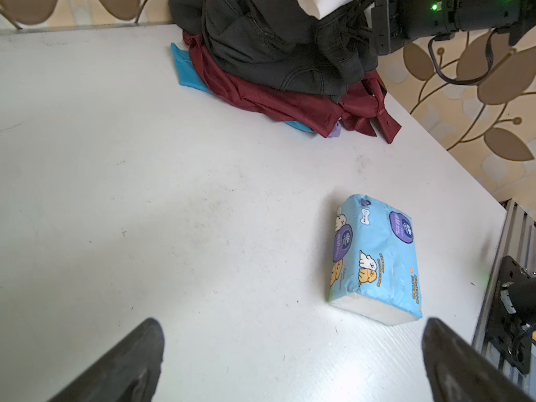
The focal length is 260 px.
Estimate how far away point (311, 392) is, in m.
0.267
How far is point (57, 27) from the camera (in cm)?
39.8
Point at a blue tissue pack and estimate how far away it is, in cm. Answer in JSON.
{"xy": [374, 269], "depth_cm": 30.1}
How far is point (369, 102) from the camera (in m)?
0.536
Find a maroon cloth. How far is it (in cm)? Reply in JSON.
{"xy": [314, 110], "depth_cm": 47.9}
